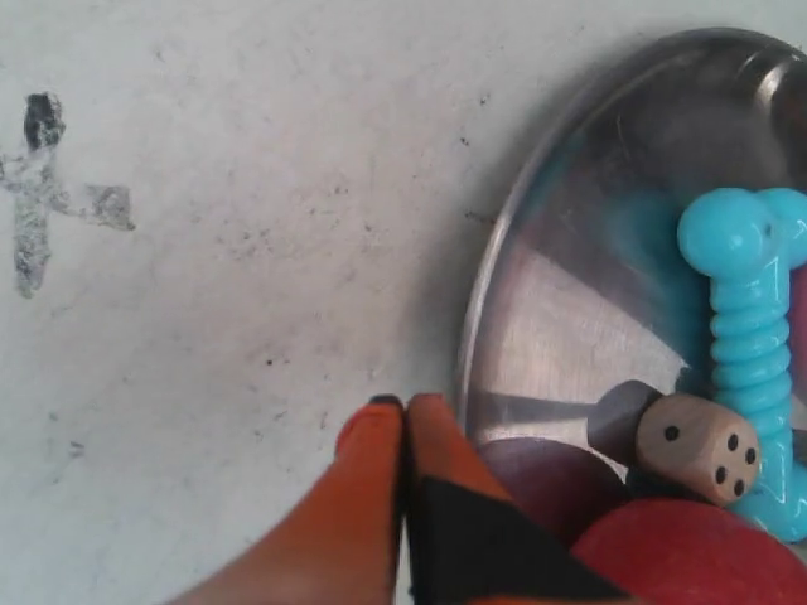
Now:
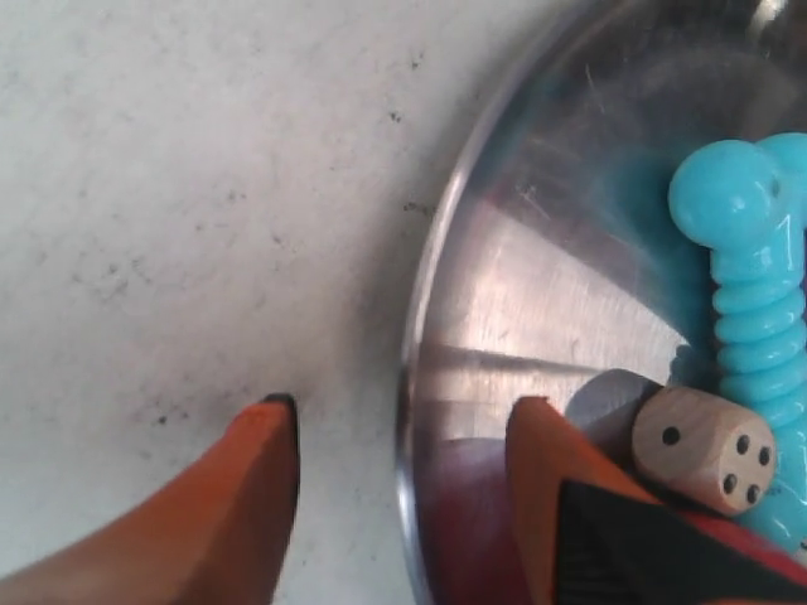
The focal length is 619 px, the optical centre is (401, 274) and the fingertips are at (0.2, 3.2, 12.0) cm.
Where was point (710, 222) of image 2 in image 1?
[712, 255]
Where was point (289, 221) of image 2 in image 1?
[378, 214]
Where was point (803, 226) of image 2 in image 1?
[789, 266]
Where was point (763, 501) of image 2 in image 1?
[747, 496]
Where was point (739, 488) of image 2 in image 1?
[728, 480]
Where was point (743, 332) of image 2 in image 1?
[735, 352]
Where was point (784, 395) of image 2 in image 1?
[768, 408]
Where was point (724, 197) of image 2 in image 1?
[725, 234]
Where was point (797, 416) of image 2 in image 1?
[778, 428]
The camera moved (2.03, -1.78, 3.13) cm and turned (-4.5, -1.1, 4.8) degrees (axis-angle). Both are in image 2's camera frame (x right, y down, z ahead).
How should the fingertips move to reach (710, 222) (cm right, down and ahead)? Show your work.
Match in image 1: (712, 255)
Lens distortion: small
Without the rotation = (712, 255) rotated by (4.5, 1.1, -4.8) degrees = (725, 179)
Disparity in y = 179 − 222 = -43 px
Pixels from centre = 179 − 274 = -95 px
Depth = (focal length × move down − pixels from centre × move ahead) / disparity = (619 × (-1.78) − (-95) × 3.13) / (-43) = (-1101.82 − (-297.35)) / (-43) = -804.47 / (-43) = 18.7 cm
Right of the camera = (x − centre x) × depth / focal length = (710 − 401) × 18.7 / 619 = 9.3 cm
Down from the camera = (y − centre y) × depth / focal length = (222 − 274) × 18.7 / 619 = -1.6 cm
Offset = (right, down, depth) − fingertips = (9.3, -1.6, 18.7) − (0.2, 3.2, 12.0) = (9.1, -4.8, 6.7) cm
Between the fingers? no
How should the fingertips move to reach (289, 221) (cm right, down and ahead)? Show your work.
Match in image 1: (378, 214)
Lens distortion: small
Without the rotation = (378, 214) rotated by (4.5, 1.1, -4.8) degrees = (383, 166)
Disparity in x = 383 − 289 = 94 px
Pixels from centre = 383 − 401 = -18 px
Depth = (focal length × move right − pixels from centre × move ahead) / disparity = (619 × 2.03 − (-18) × 3.13) / 94 = (1256.57 − (-56.34)) / 94 = 1312.91 / 94 = 14.0 cm
Right of the camera = (x − centre x) × depth / focal length = (289 − 401) × 14.0 / 619 = -2.5 cm
Down from the camera = (y − centre y) × depth / focal length = (221 − 274) × 14.0 / 619 = -1.2 cm
Offset = (right, down, depth) − fingertips = (-2.5, -1.2, 14.0) − (0.2, 3.2, 12.0) = (-2.7, -4.4, 2.0) cm
Between the fingers? no
